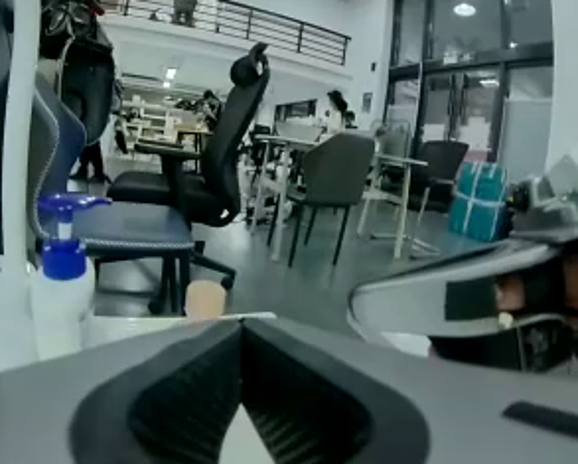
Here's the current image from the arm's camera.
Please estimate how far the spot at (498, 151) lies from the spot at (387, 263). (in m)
About 3.338 meters
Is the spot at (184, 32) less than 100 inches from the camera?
No
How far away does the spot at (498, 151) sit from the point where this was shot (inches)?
About 156.7 inches
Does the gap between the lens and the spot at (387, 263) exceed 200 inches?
No
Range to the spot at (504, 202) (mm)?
About 3234 millimeters
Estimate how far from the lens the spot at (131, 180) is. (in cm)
About 107.3 centimeters
